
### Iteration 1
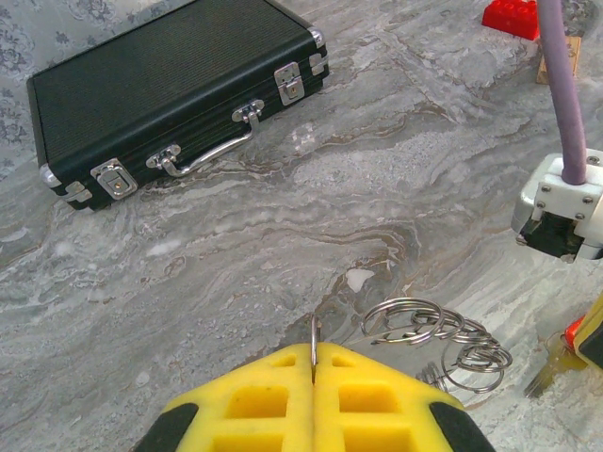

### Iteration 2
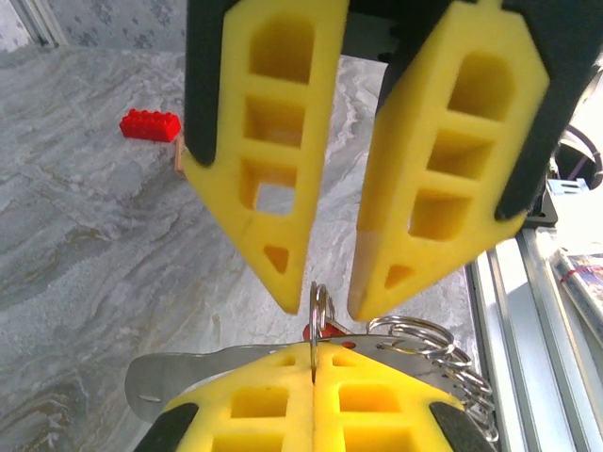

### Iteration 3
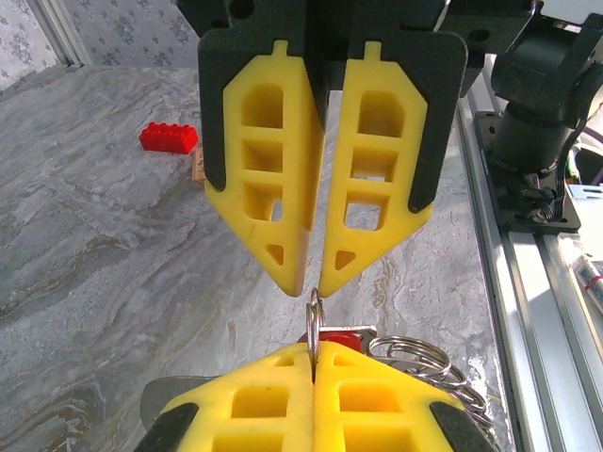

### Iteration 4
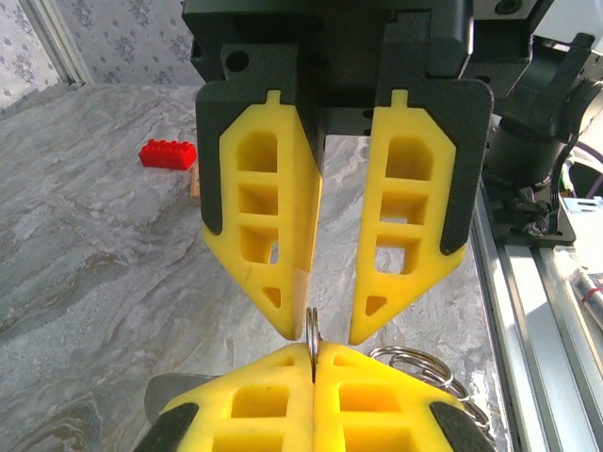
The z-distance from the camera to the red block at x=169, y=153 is 45 centimetres.
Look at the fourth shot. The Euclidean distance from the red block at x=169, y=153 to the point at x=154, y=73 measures 38 centimetres.
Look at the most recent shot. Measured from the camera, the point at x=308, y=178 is 11 centimetres away.
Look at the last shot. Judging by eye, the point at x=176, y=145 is 46 centimetres from the camera.
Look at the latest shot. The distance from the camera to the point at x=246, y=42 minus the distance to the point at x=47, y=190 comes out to -35 centimetres.
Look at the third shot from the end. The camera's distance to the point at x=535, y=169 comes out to 7 centimetres.
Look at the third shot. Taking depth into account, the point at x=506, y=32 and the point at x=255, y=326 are 25 centimetres apart.
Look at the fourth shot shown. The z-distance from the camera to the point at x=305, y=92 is 10 centimetres.
